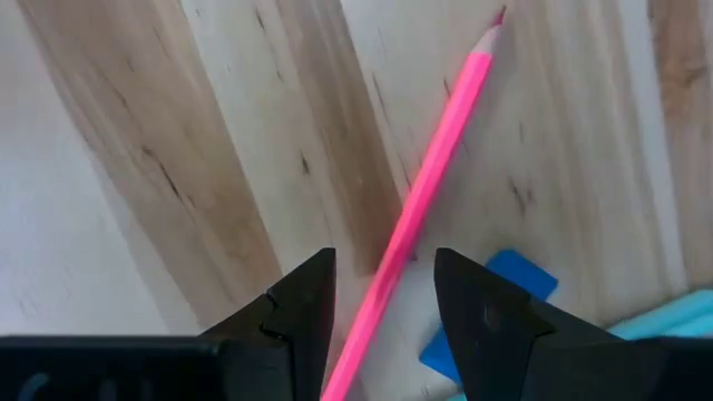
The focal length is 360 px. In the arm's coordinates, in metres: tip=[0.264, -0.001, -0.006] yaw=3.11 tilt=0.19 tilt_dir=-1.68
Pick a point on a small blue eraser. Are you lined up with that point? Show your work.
Small blue eraser: at (523, 271)
Going straight down, the gripper lands at: (390, 259)
Offset right in the picture ≈ 0.043 m
Offset up in the picture ≈ -0.004 m
Picture right, in the arm's axes = (cos(yaw), sin(yaw)) = (cos(3.11), sin(3.11)) = (-1.000, 0.032)
Picture up, in the arm's axes = (-sin(yaw), cos(yaw)) = (-0.032, -1.000)
Move = offset right · picture right + offset up · picture up = 0.043 · (-1.000, 0.032) + (-0.004) · (-0.032, -1.000) = (-0.043, 0.005) m
Goal = tip + move = (0.264, -0.001) + (-0.043, 0.005) = (0.221, 0.004) m
Length of the move = √((-0.043)² + 0.005²) = 0.043 m
Lined up (within 0.02 m)? 0.043 ≥ 0.02, so no
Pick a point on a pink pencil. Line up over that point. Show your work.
Pink pencil: at (429, 184)
Going straight down, the gripper lands at: (390, 259)
Offset right in the picture ≈ 0.012 m
Offset up in the picture ≈ 0.024 m
Picture right, in the arm's axes = (cos(yaw), sin(yaw)) = (cos(3.11), sin(3.11)) = (-1.000, 0.032)
Picture up, in the arm's axes = (-sin(yaw), cos(yaw)) = (-0.032, -1.000)
Move = offset right · picture right + offset up · picture up = 0.012 · (-1.000, 0.032) + 0.024 · (-0.032, -1.000) = (-0.013, -0.024) m
Goal = tip + move = (0.264, -0.001) + (-0.013, -0.024) = (0.251, -0.025) m
Length of the move = √((-0.013)² + (-0.024)²) = 0.027 m
Lined up before moving (within 0.02 m)? 0.027 ≥ 0.02, so no
